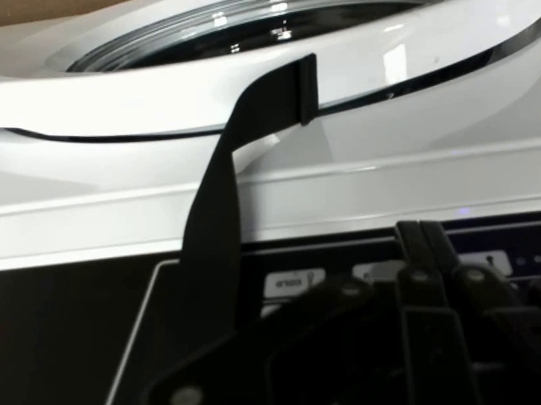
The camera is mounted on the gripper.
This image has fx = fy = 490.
Find a COLD button. Give the pixel, then the depth in inches. -> x=285, y=284, 7.5 inches
What is the depth value of the spot at pixel x=355, y=226? Report lengths in inches. -> Around 8.3 inches.
